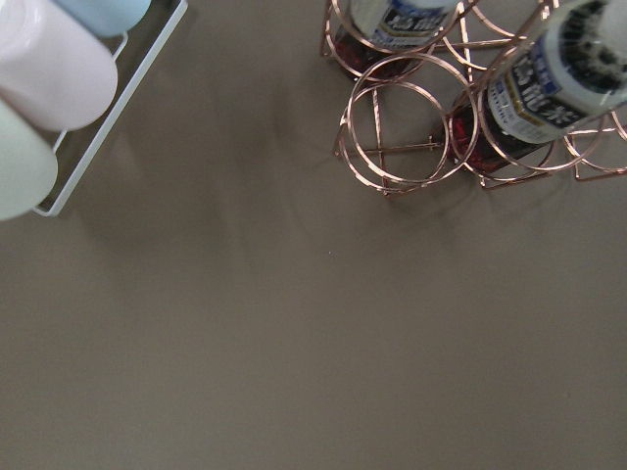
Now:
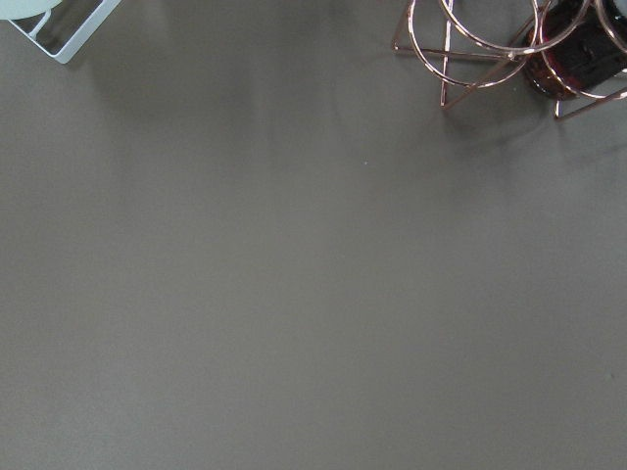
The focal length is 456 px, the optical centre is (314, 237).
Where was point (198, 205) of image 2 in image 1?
[203, 384]
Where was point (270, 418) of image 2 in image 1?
out of view
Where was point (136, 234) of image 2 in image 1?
[164, 426]
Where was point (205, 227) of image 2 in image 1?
[215, 399]
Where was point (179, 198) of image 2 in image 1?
[187, 385]
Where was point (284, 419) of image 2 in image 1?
out of view
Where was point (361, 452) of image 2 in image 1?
out of view
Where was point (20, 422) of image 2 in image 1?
out of view
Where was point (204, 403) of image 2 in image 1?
out of view
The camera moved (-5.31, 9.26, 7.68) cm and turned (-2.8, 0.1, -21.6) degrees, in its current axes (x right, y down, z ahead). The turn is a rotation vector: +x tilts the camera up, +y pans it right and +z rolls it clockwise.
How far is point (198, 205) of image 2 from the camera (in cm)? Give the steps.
In image 1: (203, 384)
Lens distortion: small
Without the rotation = (203, 384) rotated by (2.8, -0.1, 21.6) degrees = (162, 310)
Disparity in y = 310 - 205 = 105 px
Pixels from centre = 310 - 237 = 73 px
Depth = (focal length · move down - pixels from centre · move ahead) / disparity = (456 · 9.26 - 73 · 7.68) / 105 = (4222.56 - 560.64) / 105 = 3661.92 / 105 = 34.9 cm
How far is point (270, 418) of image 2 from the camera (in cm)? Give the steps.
In image 1: out of view, so can't triangulate
Depth ≈ 35.1 cm
